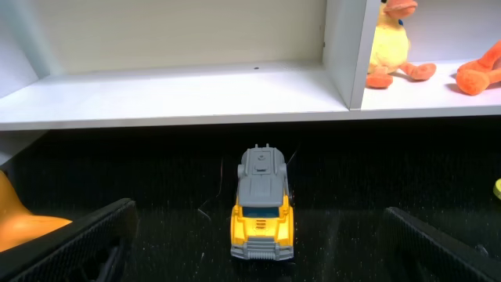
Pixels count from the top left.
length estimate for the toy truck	10.8 centimetres
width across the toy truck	4.9 centimetres
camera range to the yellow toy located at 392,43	32.1 centimetres
